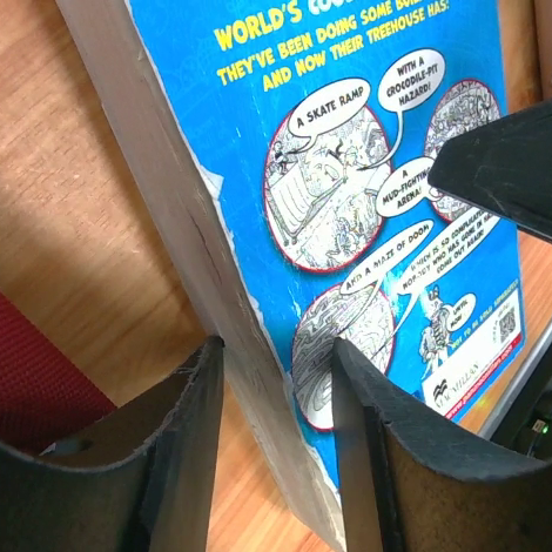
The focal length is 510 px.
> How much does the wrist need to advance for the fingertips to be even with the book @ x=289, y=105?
2.4 cm.
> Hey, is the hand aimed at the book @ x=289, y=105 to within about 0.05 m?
No.
